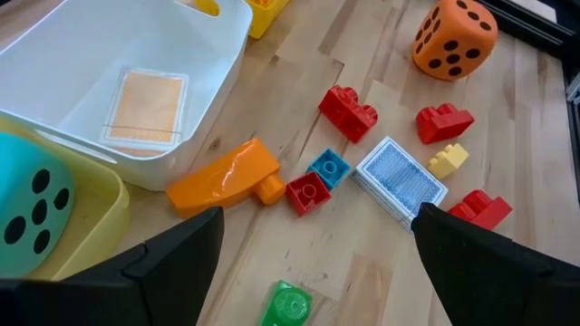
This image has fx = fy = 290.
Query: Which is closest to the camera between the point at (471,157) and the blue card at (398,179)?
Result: The blue card at (398,179)
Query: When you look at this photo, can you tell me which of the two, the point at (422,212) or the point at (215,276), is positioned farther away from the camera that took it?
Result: The point at (215,276)
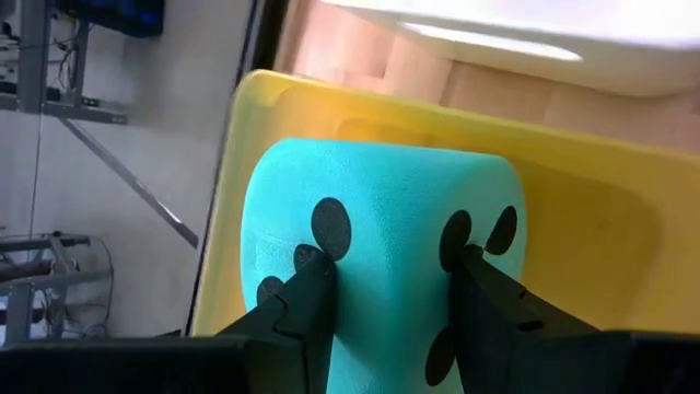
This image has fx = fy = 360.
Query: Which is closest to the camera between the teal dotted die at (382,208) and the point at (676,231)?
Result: The teal dotted die at (382,208)
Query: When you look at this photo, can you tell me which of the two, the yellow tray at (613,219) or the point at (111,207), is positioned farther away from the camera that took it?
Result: The point at (111,207)
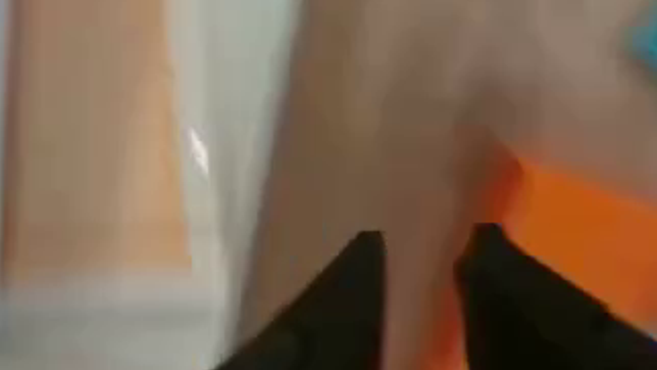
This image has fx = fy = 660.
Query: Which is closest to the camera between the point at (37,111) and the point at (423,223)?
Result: The point at (37,111)
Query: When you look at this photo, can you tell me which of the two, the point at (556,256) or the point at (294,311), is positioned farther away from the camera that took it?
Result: The point at (556,256)
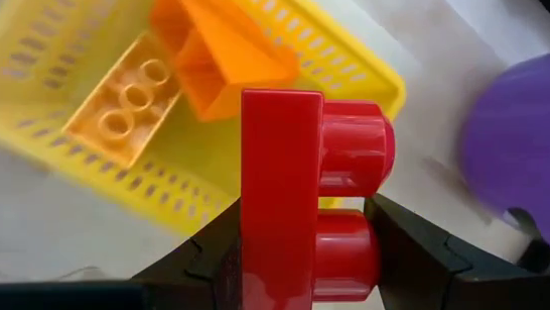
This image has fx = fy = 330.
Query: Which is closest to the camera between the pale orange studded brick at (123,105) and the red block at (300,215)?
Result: The red block
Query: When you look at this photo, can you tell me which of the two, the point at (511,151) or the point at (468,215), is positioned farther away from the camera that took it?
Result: The point at (468,215)
